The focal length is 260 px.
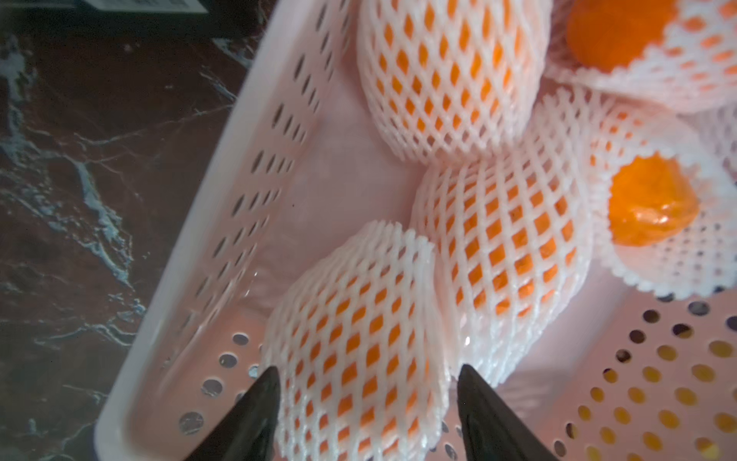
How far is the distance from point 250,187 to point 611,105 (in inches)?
5.64

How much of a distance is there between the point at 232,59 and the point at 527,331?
7.37 inches

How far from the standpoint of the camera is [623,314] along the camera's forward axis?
17.6 centimetres

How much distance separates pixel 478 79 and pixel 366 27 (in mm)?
44

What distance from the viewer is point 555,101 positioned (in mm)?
110

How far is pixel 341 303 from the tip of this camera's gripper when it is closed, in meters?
0.026

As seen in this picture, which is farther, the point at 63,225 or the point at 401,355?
the point at 63,225

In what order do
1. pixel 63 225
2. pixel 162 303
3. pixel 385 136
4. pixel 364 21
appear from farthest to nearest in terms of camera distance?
pixel 63 225
pixel 385 136
pixel 364 21
pixel 162 303

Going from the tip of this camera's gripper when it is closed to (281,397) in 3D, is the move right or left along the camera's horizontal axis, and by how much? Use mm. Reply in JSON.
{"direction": "left", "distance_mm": 32}

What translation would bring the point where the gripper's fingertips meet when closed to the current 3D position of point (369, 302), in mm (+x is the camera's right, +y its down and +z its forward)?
(1, -25, 3)

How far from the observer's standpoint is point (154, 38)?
12.8 centimetres

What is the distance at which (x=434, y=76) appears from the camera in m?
0.095

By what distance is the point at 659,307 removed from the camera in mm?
160

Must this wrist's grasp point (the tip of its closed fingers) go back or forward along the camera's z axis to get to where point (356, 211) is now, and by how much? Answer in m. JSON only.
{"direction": "forward", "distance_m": 0.058}

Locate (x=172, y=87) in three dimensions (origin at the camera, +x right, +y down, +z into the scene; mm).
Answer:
(-103, -70, 135)

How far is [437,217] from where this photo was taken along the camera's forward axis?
11.6 cm

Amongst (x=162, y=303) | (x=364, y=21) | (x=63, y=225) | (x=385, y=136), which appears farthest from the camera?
(x=63, y=225)

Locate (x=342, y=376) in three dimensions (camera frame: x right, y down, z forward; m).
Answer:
(-0.009, 0.048, 0.089)

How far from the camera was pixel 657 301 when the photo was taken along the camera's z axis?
162 millimetres

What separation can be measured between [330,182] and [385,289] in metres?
0.073

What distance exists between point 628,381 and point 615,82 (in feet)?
0.561

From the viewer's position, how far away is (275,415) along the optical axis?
87 mm

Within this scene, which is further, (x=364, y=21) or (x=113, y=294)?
(x=113, y=294)

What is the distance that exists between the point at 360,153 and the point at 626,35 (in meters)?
0.112

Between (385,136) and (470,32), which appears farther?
(385,136)

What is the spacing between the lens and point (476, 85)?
0.316 ft

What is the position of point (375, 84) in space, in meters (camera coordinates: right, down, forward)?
(0.003, -0.055, 0.104)
